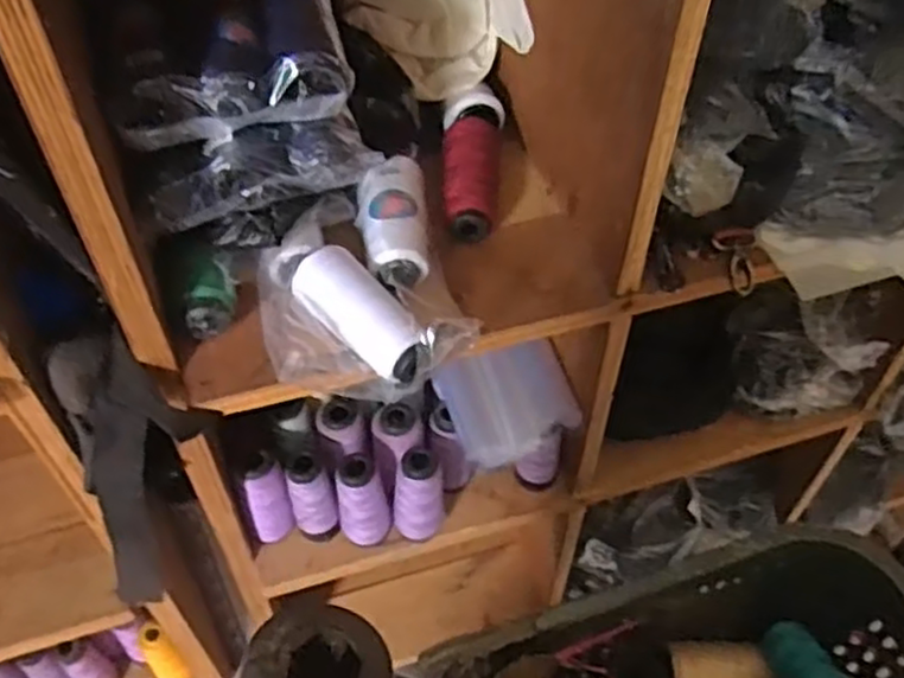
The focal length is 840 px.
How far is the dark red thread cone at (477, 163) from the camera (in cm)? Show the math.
Opposite edges: (474, 86), (473, 241)
Real size ≈ 12.8 cm
Size in the image = √((474 - 473)² + (241 - 86)²) = 155 px
Distance = focal length × real size / size in the image = 840 × 12.8 / 155 = 69.4 cm
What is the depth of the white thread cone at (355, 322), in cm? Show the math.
Opposite edges: (302, 258), (416, 371)
Real size ≈ 10.9 cm
Size in the image = √((416 - 302)² + (371 - 258)²) = 161 px
Distance = focal length × real size / size in the image = 840 × 10.9 / 161 = 56.9 cm
